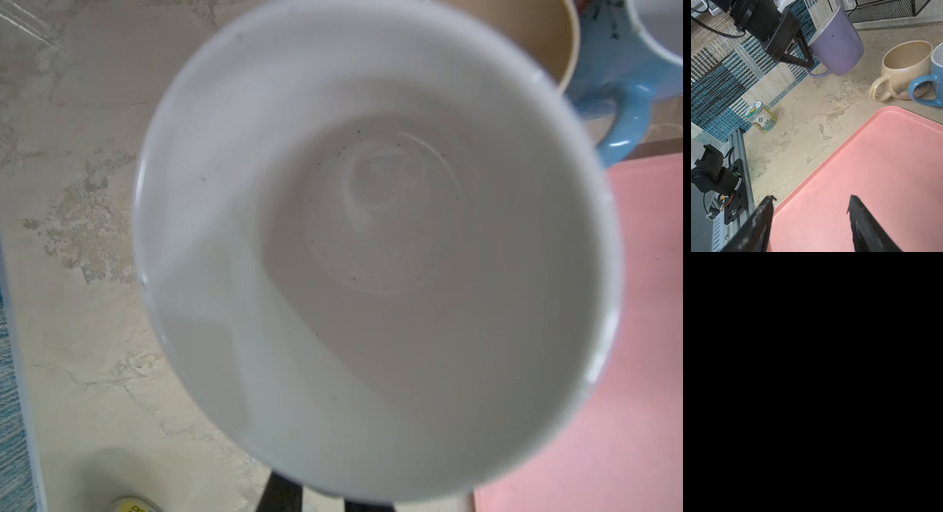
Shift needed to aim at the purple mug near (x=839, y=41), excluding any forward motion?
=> right: 5.2 centimeters; up: 9.6 centimeters
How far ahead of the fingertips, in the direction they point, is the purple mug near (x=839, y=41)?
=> 22.1 centimeters
